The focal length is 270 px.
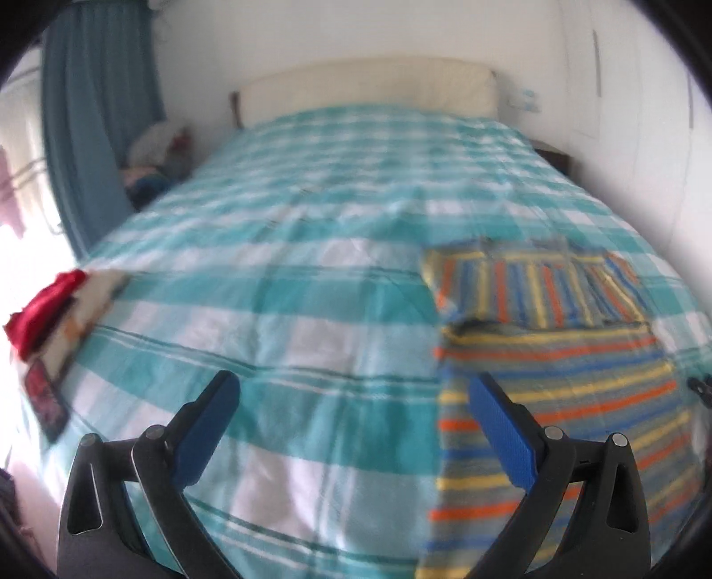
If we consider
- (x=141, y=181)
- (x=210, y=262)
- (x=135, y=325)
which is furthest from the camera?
(x=141, y=181)

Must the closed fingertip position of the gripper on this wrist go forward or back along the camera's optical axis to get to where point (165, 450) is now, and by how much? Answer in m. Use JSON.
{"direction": "back", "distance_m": 0.078}

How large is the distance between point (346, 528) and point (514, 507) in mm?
133

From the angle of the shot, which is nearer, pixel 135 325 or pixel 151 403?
pixel 151 403

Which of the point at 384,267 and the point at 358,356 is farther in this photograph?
the point at 384,267

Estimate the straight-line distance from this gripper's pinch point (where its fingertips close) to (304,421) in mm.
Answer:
136

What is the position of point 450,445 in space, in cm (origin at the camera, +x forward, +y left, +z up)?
(19.7, -8.1, -12.4)

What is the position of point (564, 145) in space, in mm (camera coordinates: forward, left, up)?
(1322, -1528, 1090)

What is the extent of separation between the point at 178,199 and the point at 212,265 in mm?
718

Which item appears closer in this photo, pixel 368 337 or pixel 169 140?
pixel 368 337

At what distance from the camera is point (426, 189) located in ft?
1.968

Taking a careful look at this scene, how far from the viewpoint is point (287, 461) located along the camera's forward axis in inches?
7.92

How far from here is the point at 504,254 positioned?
0.382 meters

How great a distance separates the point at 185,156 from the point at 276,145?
3.187 feet

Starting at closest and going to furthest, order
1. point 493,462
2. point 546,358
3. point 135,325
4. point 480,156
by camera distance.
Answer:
point 493,462 → point 546,358 → point 135,325 → point 480,156

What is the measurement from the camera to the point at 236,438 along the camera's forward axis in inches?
8.58

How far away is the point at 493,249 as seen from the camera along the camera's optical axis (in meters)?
0.394

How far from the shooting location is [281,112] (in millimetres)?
1350

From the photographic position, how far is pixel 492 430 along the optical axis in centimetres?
7.8

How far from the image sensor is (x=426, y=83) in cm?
116.6

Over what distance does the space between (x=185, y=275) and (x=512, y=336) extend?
52.6 cm

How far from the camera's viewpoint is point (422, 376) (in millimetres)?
254

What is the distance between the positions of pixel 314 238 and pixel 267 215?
18.7 centimetres

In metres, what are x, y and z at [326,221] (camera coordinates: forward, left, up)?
(0.523, 0.052, 0.146)

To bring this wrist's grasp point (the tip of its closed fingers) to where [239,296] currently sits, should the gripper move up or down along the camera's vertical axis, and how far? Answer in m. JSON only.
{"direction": "up", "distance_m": 0.035}

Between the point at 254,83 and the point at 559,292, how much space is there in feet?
6.237

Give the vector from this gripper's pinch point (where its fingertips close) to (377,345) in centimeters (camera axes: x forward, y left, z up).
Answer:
(16.1, -2.6, -1.8)
